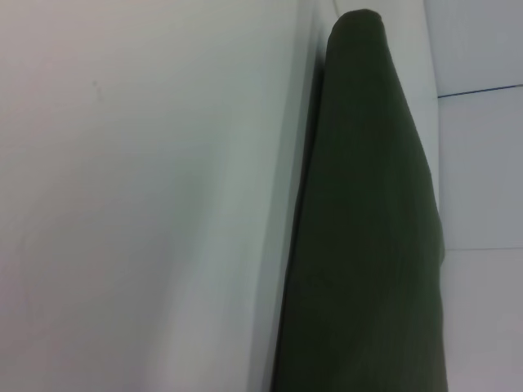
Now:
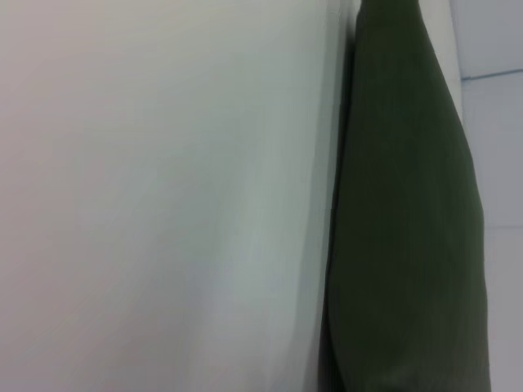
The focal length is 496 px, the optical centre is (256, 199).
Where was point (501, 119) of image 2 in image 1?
[477, 137]
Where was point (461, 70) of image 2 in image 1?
[438, 88]
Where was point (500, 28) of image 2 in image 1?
[478, 44]
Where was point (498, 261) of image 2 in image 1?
[472, 284]
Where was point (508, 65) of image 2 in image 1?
[486, 82]
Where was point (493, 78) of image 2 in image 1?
[470, 95]
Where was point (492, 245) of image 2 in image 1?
[466, 266]
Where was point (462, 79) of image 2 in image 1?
[439, 97]
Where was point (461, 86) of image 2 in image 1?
[438, 104]
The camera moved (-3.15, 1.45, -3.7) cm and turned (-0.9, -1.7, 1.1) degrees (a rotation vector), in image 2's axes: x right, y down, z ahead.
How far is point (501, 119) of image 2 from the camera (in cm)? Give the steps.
Match in image 1: (477, 137)
Lens distortion: small
Without the rotation = (477, 137) rotated by (0.9, 1.7, -1.1) degrees = (494, 124)
Parallax in x = 494 − 501 = -7 px, too small to triangulate
Depth by eye ≈ 107.0 cm
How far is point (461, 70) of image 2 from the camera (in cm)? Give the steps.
Match in image 1: (438, 88)
Lens distortion: small
Without the rotation = (438, 88) rotated by (0.9, 1.7, -1.1) degrees = (453, 75)
Parallax in x = 453 − 461 = -8 px, too small to triangulate
Depth by eye ≈ 113.0 cm
